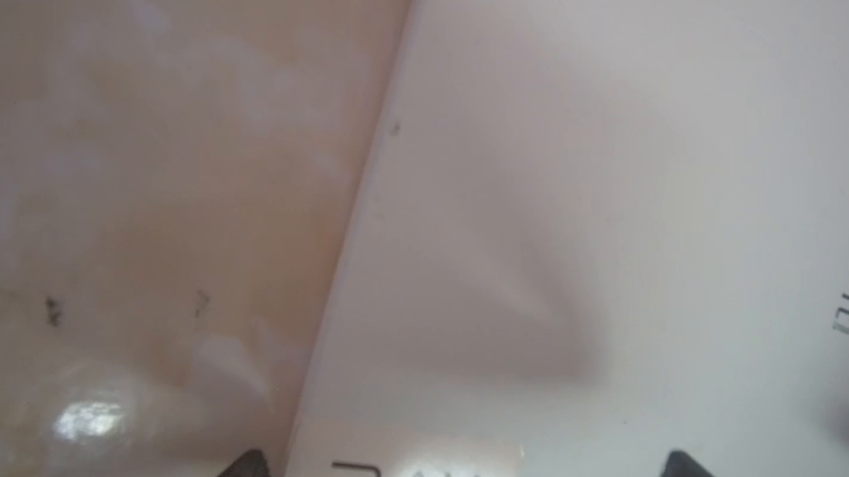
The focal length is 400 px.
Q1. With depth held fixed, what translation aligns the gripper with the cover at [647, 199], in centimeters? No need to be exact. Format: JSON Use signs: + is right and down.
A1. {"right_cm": 5, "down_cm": -5}

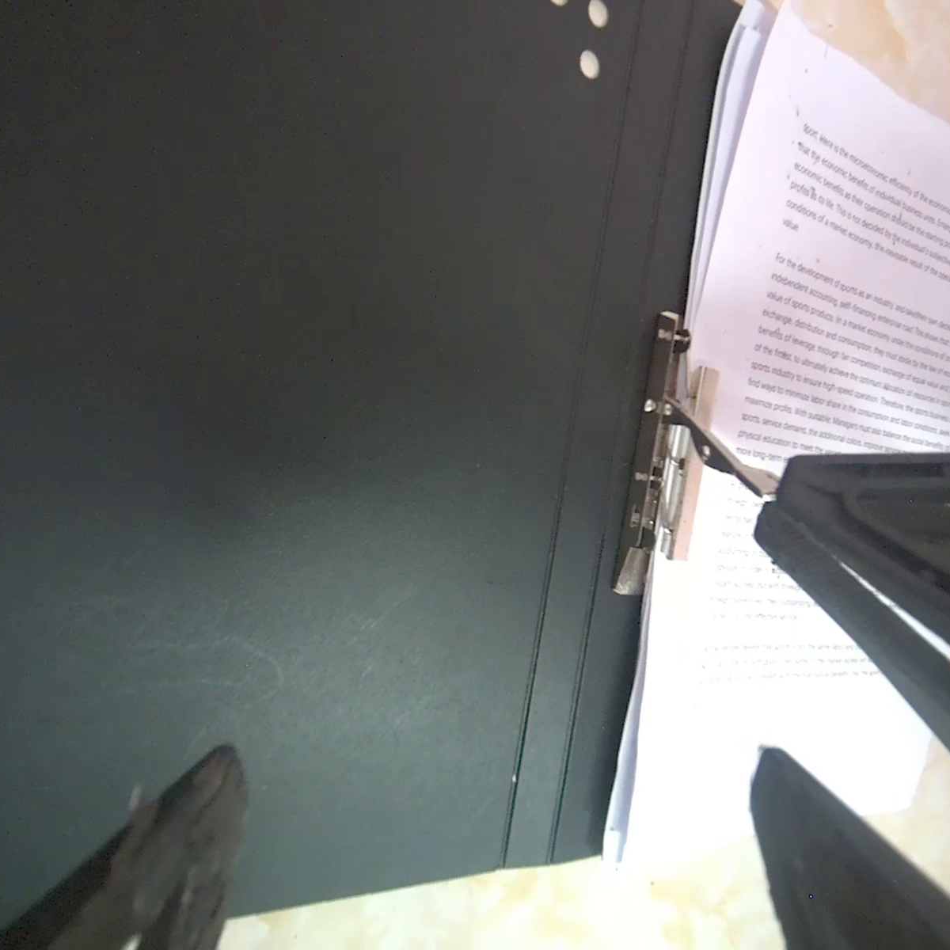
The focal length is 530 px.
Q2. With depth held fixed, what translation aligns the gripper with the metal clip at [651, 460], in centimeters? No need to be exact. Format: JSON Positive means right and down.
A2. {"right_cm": 6, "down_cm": 0}

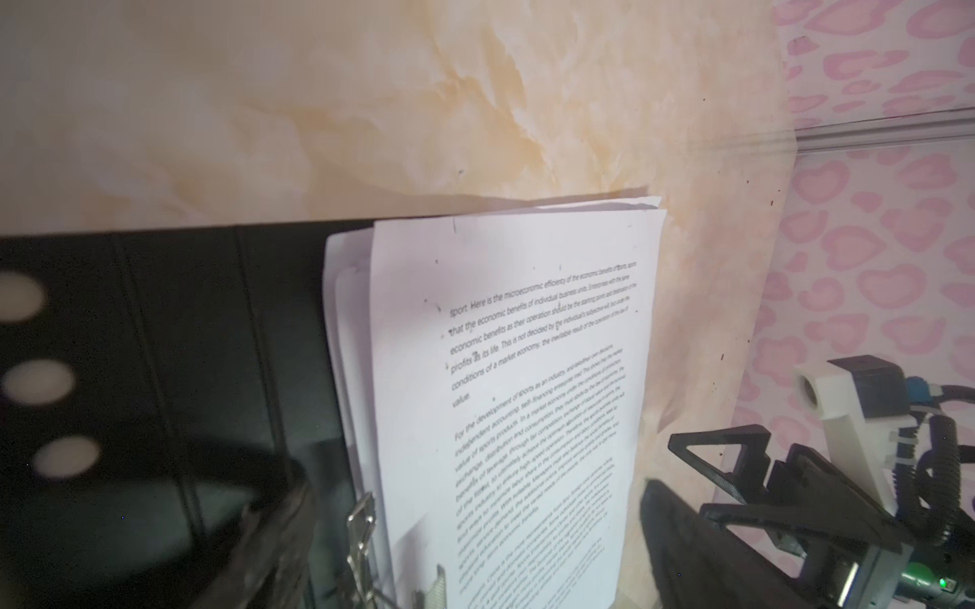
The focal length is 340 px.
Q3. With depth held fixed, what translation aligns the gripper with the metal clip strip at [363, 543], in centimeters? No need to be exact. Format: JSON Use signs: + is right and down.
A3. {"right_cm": -3, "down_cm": 2}

